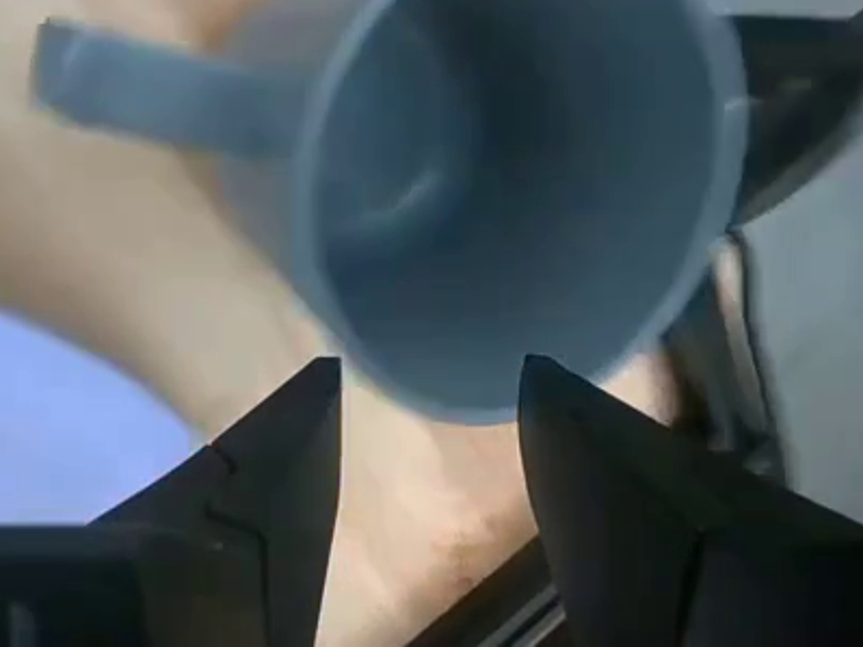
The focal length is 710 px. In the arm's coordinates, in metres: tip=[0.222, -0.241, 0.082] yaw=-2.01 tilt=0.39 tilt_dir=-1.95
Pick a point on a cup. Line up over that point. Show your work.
Cup: at (463, 107)
Spot straight below the gripper: (265, 218)
Error right in the picture ≈ 0.057 m
Error up in the picture ≈ 0.029 m
Picture right, in the arm's axes = (cos(yaw), sin(yaw)) = (cos(-2.01), sin(-2.01)) = (-0.425, -0.905)
Picture up, in the arm's axes = (-sin(yaw), cos(yaw)) = (0.905, -0.425)
Move = error right × picture right + error up × picture up = 0.057 × (-0.425, -0.905) + 0.029 × (0.905, -0.425) = (0.002, -0.064) m
New position = tip + move = (0.222, -0.241) + (0.002, -0.064) = (0.224, -0.305) m
Distance to move = √(0.002² + (-0.064)²) = 0.064 m
Lined up before the move (within 0.02 m)? 0.064 ≥ 0.02, so no
